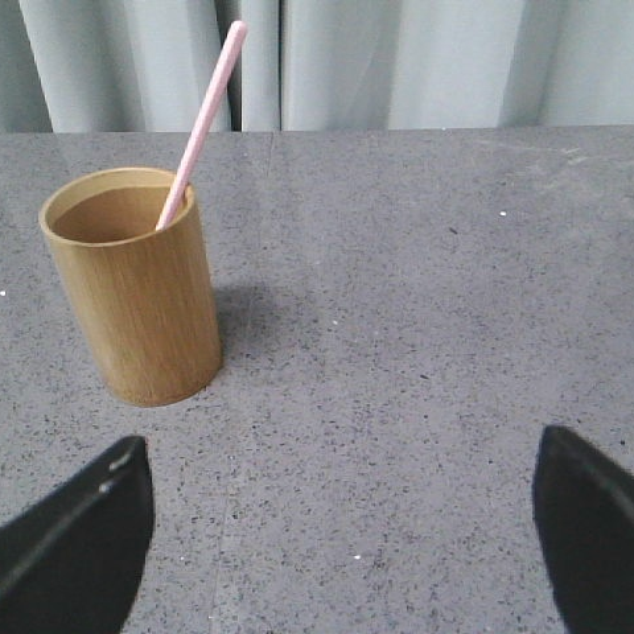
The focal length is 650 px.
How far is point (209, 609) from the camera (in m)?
0.319
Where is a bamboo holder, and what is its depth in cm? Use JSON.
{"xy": [135, 284], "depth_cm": 34.6}
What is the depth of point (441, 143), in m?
0.679
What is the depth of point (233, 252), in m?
0.538
